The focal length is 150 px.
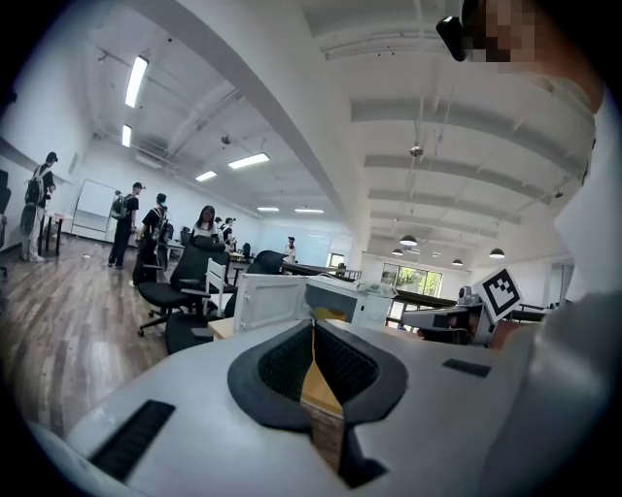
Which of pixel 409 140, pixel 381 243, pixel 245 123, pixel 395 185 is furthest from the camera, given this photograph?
pixel 381 243

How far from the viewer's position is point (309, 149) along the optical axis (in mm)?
1338

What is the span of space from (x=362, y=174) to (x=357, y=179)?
0.680 m

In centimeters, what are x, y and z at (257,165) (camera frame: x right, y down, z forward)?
(-176.0, -263.2, 416.3)

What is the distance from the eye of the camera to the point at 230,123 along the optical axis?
2.492 meters

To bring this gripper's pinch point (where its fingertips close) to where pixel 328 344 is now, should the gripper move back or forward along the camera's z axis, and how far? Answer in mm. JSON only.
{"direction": "back", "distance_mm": 23}

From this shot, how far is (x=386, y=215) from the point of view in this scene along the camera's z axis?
5210mm

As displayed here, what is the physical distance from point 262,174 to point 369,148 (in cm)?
352.8

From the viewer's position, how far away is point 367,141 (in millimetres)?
2650

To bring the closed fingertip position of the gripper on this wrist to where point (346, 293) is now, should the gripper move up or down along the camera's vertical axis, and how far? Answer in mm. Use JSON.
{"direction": "down", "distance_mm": 161}

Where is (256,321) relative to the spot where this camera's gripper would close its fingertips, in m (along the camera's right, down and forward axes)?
(-0.231, 0.240, 0.417)

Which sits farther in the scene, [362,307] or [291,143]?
[291,143]

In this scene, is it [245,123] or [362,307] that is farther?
[245,123]

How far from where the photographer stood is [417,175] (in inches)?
120.95

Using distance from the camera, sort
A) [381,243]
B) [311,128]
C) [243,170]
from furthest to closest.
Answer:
[381,243] → [243,170] → [311,128]

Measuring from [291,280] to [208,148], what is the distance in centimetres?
498.2

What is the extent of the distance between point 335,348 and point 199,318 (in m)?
1.308

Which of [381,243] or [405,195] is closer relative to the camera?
[405,195]

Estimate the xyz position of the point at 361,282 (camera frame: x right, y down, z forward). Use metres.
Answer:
(0.216, 0.156, 0.626)

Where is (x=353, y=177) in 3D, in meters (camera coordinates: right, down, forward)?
(0.855, -1.489, 2.851)

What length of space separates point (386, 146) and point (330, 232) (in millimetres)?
3472

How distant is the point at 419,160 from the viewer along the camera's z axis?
8.755 ft

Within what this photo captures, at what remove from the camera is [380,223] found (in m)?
5.572

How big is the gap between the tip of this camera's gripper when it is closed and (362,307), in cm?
59.8

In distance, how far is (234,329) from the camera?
0.459 m

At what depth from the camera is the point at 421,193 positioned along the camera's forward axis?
377.9cm

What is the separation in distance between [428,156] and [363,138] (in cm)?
151.8
